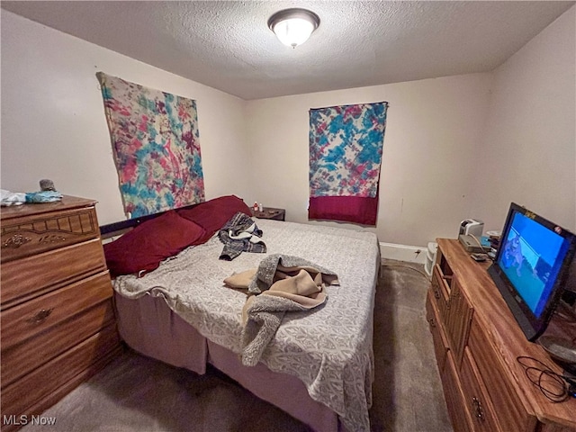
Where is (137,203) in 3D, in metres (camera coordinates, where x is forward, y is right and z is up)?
(2.19, -1.37, 0.11)

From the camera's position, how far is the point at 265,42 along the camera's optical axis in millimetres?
1779

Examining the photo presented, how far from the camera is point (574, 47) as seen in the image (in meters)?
1.34

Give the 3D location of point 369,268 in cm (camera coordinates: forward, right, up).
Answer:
(181, 61, -40)

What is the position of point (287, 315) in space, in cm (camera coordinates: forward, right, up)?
(127, 0, -52)

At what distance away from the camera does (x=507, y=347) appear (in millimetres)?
895

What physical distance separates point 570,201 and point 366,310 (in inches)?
49.0

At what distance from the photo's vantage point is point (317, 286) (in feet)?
4.63

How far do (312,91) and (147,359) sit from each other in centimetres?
331

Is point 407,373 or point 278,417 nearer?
point 278,417

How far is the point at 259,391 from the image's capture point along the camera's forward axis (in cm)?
129

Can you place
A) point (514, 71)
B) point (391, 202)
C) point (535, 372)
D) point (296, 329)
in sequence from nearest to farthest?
point (535, 372) → point (296, 329) → point (514, 71) → point (391, 202)

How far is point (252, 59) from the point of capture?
2096 millimetres

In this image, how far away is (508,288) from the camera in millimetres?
1191

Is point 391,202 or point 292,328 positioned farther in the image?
point 391,202

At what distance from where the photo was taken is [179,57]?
2.03 meters

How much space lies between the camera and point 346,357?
103 centimetres

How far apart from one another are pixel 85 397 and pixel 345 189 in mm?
3086

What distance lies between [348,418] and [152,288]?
128cm

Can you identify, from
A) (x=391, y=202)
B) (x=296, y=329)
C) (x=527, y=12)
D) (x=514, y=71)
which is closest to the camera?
(x=296, y=329)

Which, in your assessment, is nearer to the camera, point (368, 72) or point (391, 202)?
point (368, 72)

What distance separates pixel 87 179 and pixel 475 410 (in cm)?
273

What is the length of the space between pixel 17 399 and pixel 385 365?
2106mm
